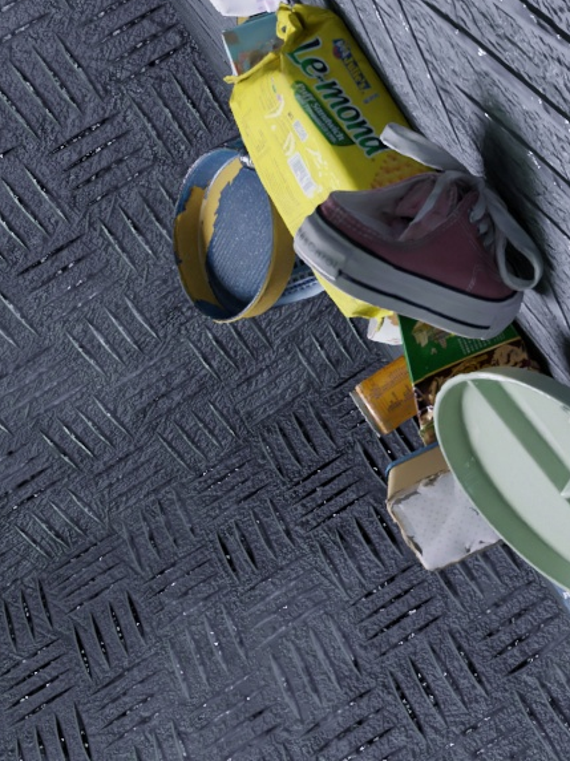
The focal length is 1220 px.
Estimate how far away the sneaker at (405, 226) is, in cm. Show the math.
Edge pixels: (332, 192), (502, 331)
Actual size across the view ≈ 13.6 cm
Size in pixels = √((502 − 332)² + (331 − 192)²) = 220 px
Depth = focal length × actual size / size in pixels = 1220 × 13.6 / 220 = 75.4 cm
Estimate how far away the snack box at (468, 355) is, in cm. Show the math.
Edge pixels: (407, 369), (541, 369)
Actual size across the view ≈ 11.4 cm
Size in pixels = 541 − 407 = 134 px
Depth = focal length × actual size / size in pixels = 1220 × 11.4 / 134 = 103.8 cm
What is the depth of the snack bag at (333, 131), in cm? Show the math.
Edge pixels: (281, 3), (365, 190)
Actual size across the view ≈ 15.9 cm
Size in pixels = √((365 − 281)² + (190 − 3)²) = 205 px
Depth = focal length × actual size / size in pixels = 1220 × 15.9 / 205 = 94.6 cm
